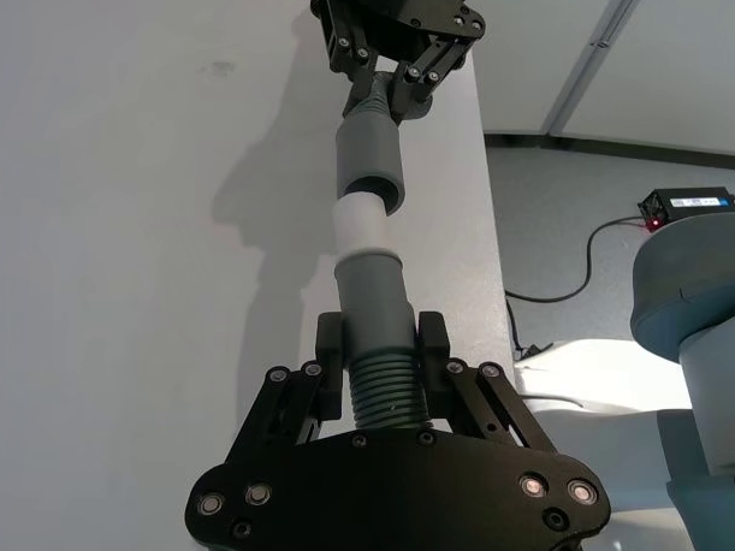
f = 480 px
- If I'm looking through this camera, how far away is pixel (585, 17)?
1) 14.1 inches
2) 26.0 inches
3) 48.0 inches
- 3
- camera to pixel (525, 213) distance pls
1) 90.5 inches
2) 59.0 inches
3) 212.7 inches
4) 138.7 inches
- 2
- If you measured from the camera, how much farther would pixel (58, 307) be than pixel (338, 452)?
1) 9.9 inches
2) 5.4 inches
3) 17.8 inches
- 2
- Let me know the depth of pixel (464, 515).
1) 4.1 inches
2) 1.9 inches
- 1
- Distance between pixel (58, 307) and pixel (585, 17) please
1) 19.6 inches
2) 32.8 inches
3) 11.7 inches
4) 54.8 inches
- 4
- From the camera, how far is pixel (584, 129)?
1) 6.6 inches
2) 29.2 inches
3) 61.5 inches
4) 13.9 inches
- 3
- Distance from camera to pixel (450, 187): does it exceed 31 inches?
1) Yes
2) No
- 2
